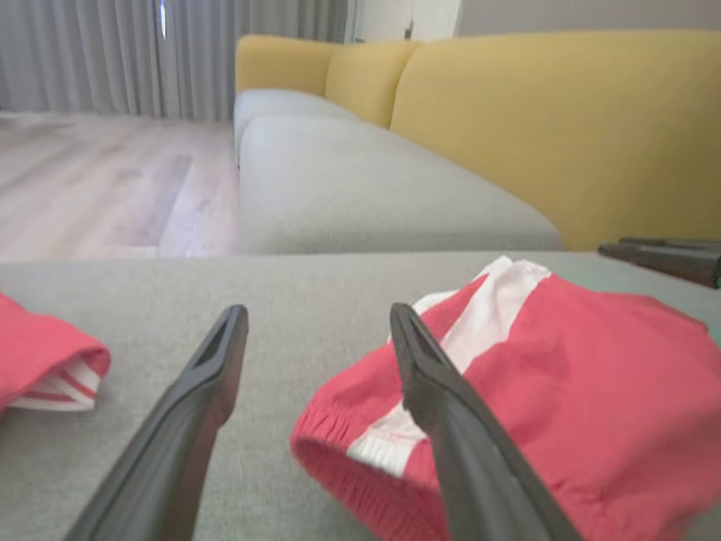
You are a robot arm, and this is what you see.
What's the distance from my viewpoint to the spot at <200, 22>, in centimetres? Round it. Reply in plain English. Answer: Measured from the camera, the spot at <200, 22> is 289 centimetres away.
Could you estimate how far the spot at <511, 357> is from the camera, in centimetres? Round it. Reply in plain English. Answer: Looking through the camera, the spot at <511, 357> is about 21 centimetres away.
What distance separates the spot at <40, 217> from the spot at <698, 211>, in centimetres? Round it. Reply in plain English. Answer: Straight-line distance, the spot at <40, 217> to the spot at <698, 211>: 176 centimetres.
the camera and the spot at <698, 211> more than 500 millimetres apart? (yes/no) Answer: Yes.
